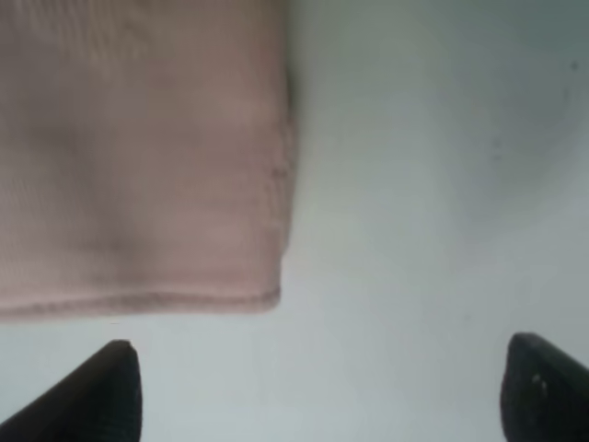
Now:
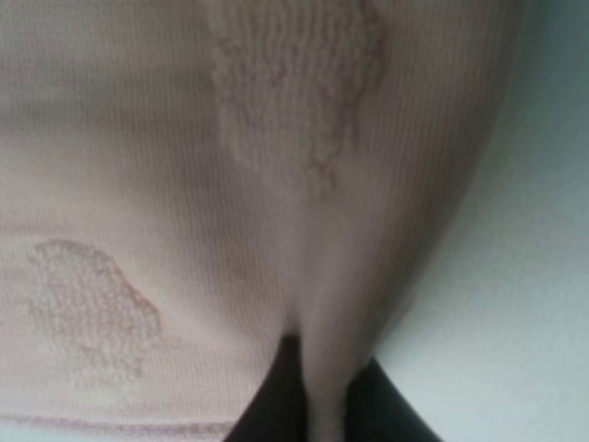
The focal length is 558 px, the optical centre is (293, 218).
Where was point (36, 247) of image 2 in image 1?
out of view
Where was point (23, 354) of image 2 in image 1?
out of view
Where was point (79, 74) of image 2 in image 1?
out of view
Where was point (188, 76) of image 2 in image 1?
out of view
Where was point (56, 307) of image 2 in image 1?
out of view
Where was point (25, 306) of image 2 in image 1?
out of view
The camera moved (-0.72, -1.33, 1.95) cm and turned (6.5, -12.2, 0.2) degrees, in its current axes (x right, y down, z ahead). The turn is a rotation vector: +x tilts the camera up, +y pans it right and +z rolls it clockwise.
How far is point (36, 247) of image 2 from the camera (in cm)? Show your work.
Same point in image 1: out of view, so can't triangulate
Depth ≈ 10.8 cm
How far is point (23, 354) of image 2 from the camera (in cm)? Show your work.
Same point in image 1: out of view, so can't triangulate
Depth ≈ 12.0 cm
